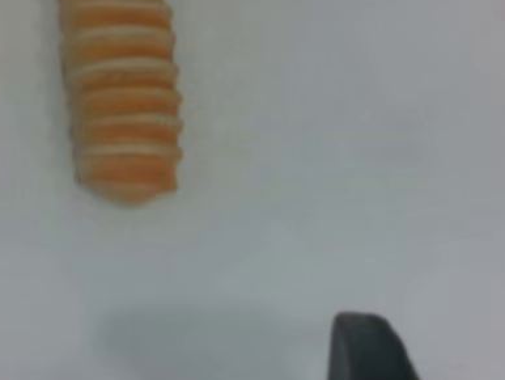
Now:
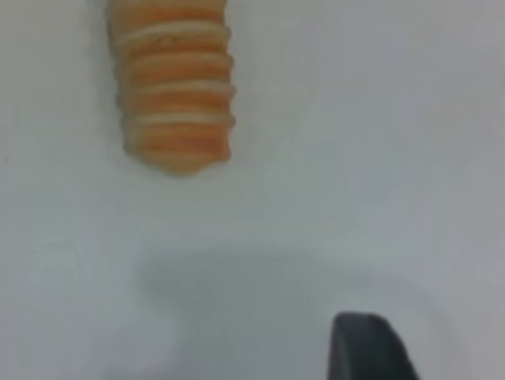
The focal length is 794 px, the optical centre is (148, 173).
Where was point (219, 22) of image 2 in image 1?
[167, 60]
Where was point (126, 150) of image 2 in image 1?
[77, 181]
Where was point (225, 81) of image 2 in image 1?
[173, 116]
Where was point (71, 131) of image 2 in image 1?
[24, 162]
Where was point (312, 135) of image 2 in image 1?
[256, 169]
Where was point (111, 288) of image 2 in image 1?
[61, 316]
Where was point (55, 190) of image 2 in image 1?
[7, 219]
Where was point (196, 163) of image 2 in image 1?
[145, 193]
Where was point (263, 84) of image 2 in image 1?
[210, 120]
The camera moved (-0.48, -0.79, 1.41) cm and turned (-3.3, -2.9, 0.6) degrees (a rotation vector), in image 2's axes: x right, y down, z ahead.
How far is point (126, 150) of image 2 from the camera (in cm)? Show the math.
Match in image 1: (77, 181)
Lens distortion: small
Corrected for the turn = (77, 181) rotated by (3.3, 2.9, -0.6) degrees = (117, 136)
Shift in y = 136 - 150 = -14 px
Pixels from centre = 136 - 173 = -37 px
Depth = (focal length * move down - pixels from centre * move ahead) / shift = (794 * (-0.79) - (-37) * 1.41) / (-14) = (-627.26 - (-52.17)) / (-14) = -575.09 / (-14) = 41.1 cm
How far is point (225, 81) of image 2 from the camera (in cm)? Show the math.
Match in image 1: (173, 116)
Lens distortion: small
Corrected for the turn = (173, 116) rotated by (3.3, 2.9, -0.6) degrees = (213, 69)
Shift in x = 213 - 225 = -12 px
Pixels from centre = 213 - 148 = 65 px
Depth = (focal length * move right - pixels from centre * move ahead) / shift = (794 * (-0.48) - 65 * 1.41) / (-12) = (-381.12 - 91.65) / (-12) = -472.77 / (-12) = 39.4 cm
